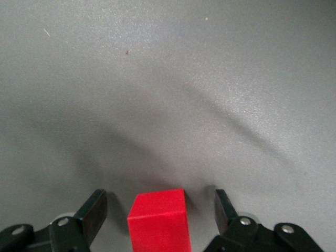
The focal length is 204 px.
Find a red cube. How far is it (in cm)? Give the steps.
Location: (158, 221)
Edge pixels: (128, 227), (187, 220)
Size in pixels = √((187 − 128)² + (227 − 220)²) = 59 px
Actual size ≈ 3.5 cm
Depth = focal length × actual size ÷ size in pixels = 204 × 3.5 ÷ 59 = 12.1 cm
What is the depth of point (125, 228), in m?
0.154
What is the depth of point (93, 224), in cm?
12.8
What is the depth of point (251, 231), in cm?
9.8
